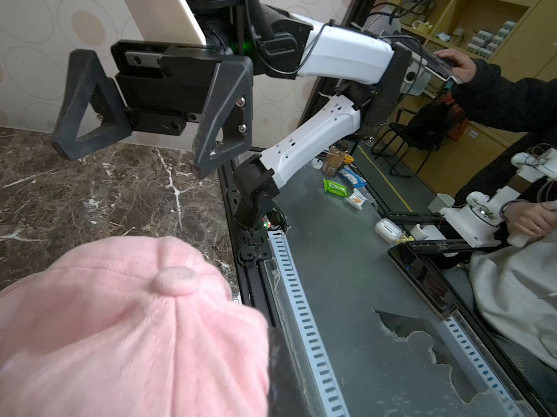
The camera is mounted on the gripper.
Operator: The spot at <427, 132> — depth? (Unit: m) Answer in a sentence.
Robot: The distance between the lens and the spot at <427, 132> is 2.754 meters.
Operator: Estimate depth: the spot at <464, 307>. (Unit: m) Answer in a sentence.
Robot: Along the camera's viewing axis, the spot at <464, 307> is 0.633 meters out.
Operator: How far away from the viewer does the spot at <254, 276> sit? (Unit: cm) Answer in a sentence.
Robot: The camera sees the spot at <254, 276> at a depth of 45.7 centimeters.
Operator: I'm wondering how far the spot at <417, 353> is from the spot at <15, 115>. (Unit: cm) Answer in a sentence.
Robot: The vector from the spot at <15, 115> to the spot at <417, 353> has a length of 102.2 centimeters.
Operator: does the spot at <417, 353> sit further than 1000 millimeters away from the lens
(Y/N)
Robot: N.
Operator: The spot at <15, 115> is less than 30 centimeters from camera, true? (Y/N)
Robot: N.
